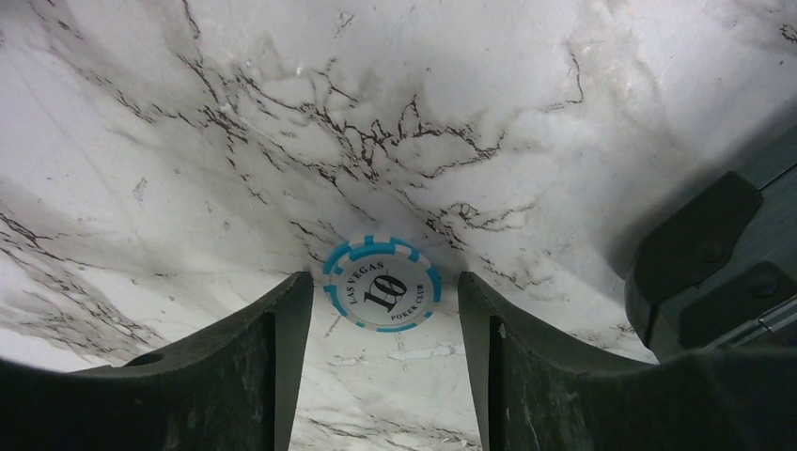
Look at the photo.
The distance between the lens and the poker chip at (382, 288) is 15.4 cm.
